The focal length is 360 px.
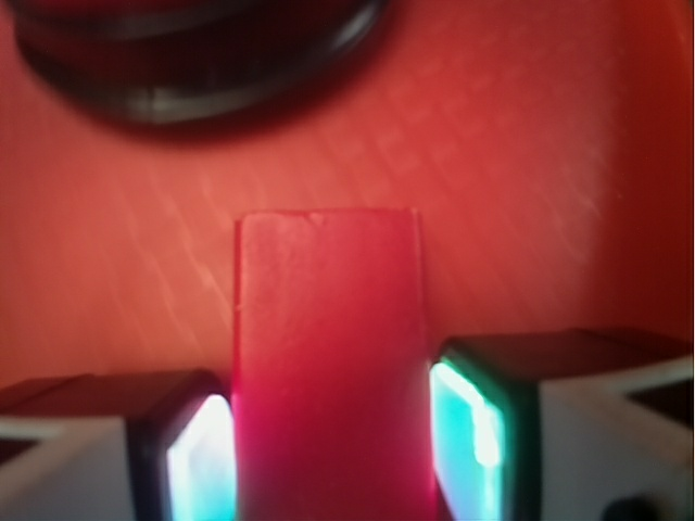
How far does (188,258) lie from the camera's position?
0.253 feet

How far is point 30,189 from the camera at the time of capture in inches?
3.15

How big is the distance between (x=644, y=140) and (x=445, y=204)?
5.3 cm

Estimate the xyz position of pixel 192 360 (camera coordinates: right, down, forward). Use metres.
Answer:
(-0.029, 0.020, 0.074)

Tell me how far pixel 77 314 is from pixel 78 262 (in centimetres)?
1.2

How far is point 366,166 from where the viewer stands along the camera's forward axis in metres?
0.079

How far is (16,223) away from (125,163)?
0.031 m

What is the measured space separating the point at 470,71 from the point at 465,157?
0.072 ft

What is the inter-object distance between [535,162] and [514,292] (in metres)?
0.030

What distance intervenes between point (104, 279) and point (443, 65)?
0.091 metres

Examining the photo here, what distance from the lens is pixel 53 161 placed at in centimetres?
8.1

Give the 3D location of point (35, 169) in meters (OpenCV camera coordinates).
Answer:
(-0.071, -0.023, 0.081)

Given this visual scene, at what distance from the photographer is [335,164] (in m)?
0.079

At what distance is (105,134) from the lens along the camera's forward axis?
8.1cm

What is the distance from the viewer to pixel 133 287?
7.7 cm

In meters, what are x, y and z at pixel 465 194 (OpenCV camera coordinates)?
(0.030, -0.016, 0.078)

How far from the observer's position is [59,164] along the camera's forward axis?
8.0 centimetres

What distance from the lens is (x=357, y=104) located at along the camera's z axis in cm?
8.1
